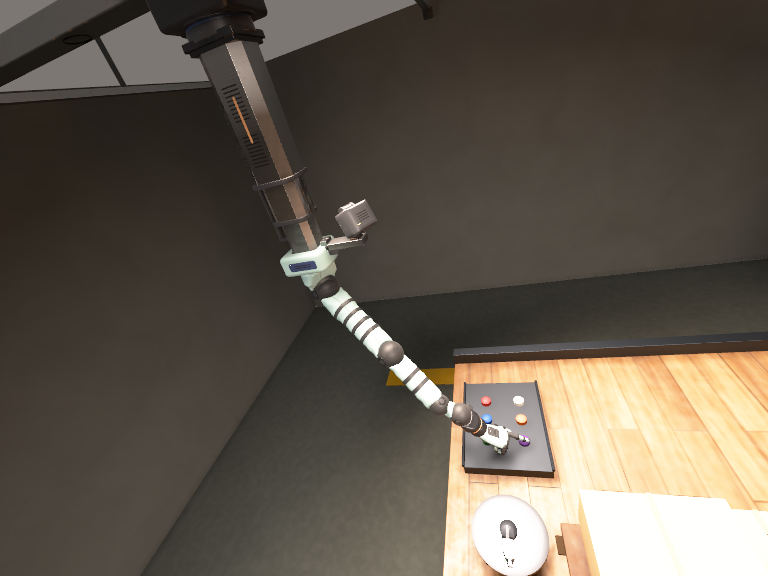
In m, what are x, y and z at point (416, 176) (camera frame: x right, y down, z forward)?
(0.299, -1.026, 3.139)

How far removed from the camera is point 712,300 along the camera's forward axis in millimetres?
2648

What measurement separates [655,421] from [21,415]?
2.71 meters

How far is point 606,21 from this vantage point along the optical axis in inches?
91.27

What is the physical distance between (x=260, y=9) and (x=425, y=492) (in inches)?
90.65

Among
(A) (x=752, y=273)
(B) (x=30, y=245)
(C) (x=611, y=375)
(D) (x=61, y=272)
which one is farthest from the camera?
(A) (x=752, y=273)

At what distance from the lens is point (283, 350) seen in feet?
11.62

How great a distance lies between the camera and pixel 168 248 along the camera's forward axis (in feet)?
7.94

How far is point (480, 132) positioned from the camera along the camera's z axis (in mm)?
2836

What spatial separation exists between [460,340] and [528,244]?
115.0 centimetres

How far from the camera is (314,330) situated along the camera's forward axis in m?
3.79

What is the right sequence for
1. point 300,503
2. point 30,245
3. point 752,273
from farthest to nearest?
point 752,273 → point 300,503 → point 30,245

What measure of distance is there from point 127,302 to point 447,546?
2190 millimetres

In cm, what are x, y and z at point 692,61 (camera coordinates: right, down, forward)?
(211.0, -154.9, 233.4)

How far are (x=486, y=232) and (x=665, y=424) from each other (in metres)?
2.30

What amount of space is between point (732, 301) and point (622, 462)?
2.38 metres

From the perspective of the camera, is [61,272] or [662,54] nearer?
[61,272]

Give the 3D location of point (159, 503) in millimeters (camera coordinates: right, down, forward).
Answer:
(-1421, 1364, 2159)

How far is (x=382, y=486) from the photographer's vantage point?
2.08 meters

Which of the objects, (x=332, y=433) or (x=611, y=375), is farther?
(x=332, y=433)

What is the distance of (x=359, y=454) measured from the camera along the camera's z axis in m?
2.31

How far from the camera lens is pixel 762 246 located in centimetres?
284.4

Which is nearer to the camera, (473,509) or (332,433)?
(473,509)
